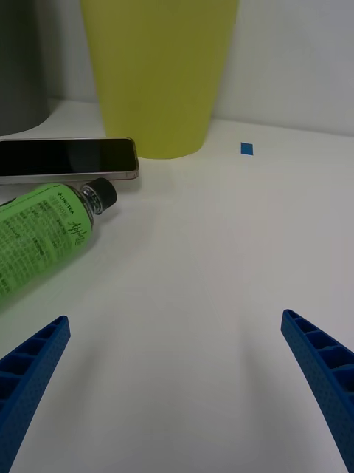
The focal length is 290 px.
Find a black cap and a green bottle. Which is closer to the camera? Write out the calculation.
Black cap: pixel (106, 193), depth ≈ 27.8 cm
Green bottle: pixel (33, 233), depth ≈ 21.5 cm
Comparison: 21.5 < 27.8
Closer: green bottle
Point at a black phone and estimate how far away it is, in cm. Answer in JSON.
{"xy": [16, 161], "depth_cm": 30.9}
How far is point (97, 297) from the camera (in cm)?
24.2
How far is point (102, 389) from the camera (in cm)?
19.2
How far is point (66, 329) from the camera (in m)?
0.140
